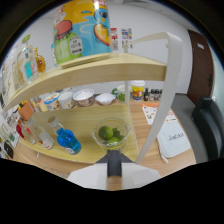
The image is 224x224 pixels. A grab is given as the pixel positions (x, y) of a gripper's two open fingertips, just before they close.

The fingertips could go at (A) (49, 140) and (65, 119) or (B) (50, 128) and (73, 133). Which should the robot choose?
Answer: A

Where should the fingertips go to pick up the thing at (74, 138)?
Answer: [[50, 142], [70, 120]]

